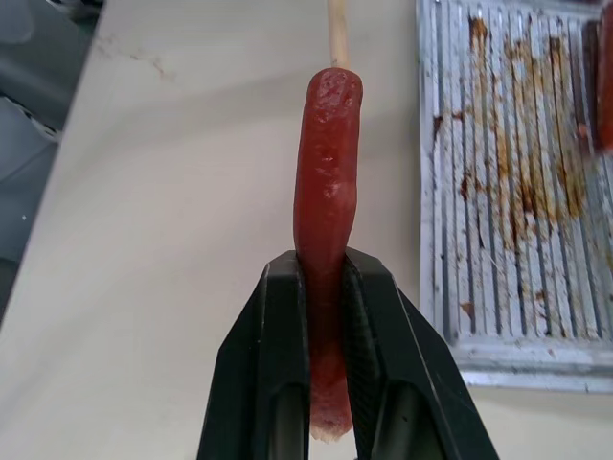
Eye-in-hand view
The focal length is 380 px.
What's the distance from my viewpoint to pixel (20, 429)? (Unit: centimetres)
About 16 cm.

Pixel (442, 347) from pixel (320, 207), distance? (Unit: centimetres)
Around 4 cm, point to point.

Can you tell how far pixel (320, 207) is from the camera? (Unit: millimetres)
Roughly 84 mm.

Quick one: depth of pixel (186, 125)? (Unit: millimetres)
I'd estimate 192 mm.

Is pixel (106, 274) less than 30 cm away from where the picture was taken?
Yes

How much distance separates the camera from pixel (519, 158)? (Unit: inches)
8 in or so.

